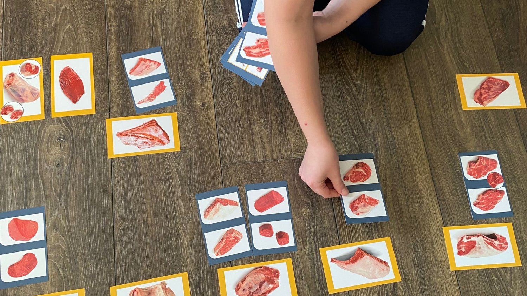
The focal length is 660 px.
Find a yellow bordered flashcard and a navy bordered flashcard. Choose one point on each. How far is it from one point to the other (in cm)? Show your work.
Yellow bordered flashcard: pixel (356, 263), depth ≈ 107.7 cm
Navy bordered flashcard: pixel (223, 225), depth ≈ 108.7 cm
Difference in the image plane ≈ 22.7 cm
Depth difference = 108.7 - 107.7 = 1.0 cm
Total distance = sqrt(difference in the image plane^2 + depth difference^2) = sqrt(22.7^2 + 1.0^2) = 22.7 cm
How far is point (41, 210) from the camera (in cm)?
108.6
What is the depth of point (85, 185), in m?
1.107
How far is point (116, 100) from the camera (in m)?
1.167
